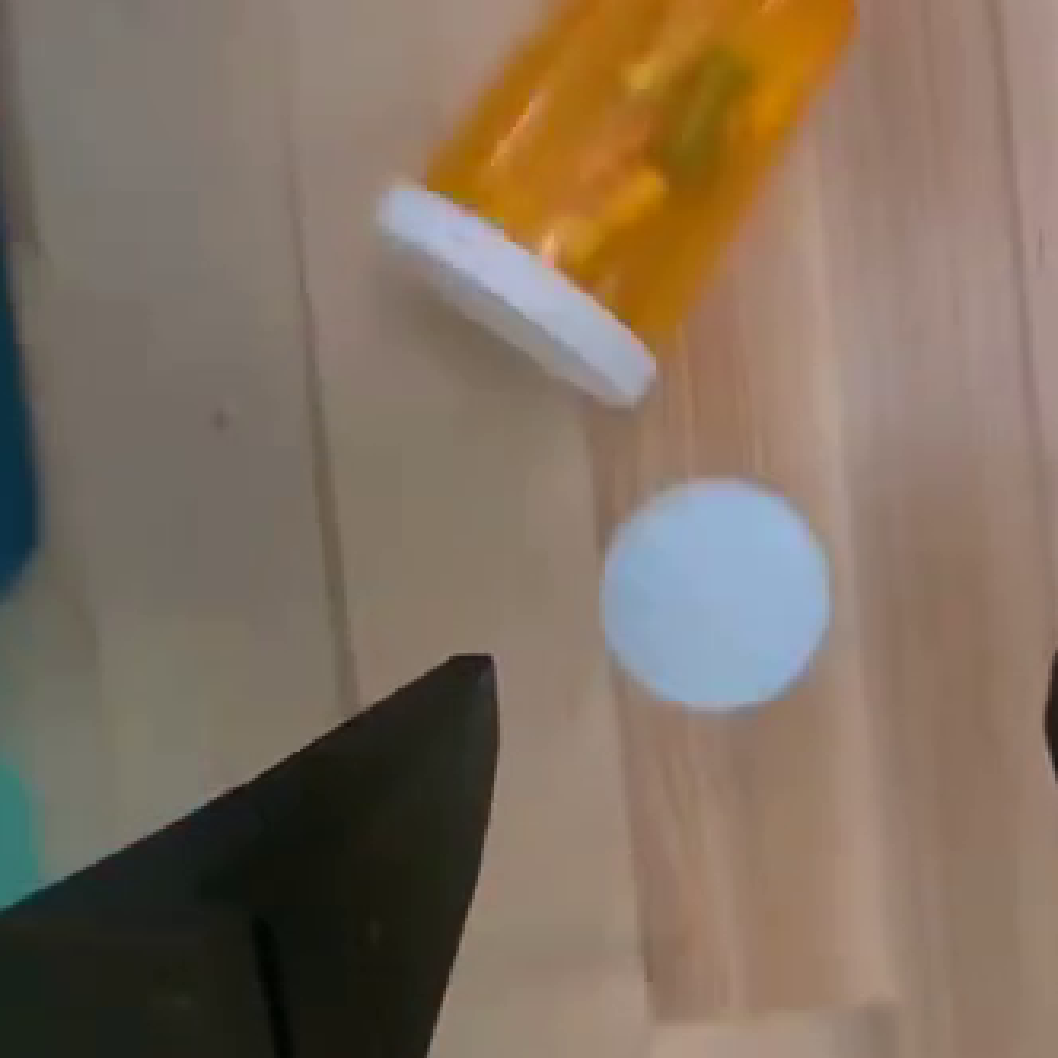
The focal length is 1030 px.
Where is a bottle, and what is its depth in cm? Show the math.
Position in the image: (568, 218)
Opposite edges: (519, 53), (754, 194)
Apparent span = sqrt((754 - 519)^2 + (194 - 53)^2) = 274 px
Real span ≈ 3.8 cm
Distance from the camera = focal length * real span / apparent span = 1030 * 3.8 / 274 = 14.3 cm
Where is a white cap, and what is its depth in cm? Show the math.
Position in the image: (489, 275)
Opposite edges: (384, 201), (646, 388)
Apparent span = sqrt((646 - 384)^2 + (388 - 201)^2) = 322 px
Real span ≈ 4.2 cm
Distance from the camera = focal length * real span / apparent span = 1030 * 4.2 / 322 = 13.4 cm
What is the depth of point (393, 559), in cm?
17.5
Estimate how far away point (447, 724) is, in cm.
8.6
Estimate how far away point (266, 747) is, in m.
0.18
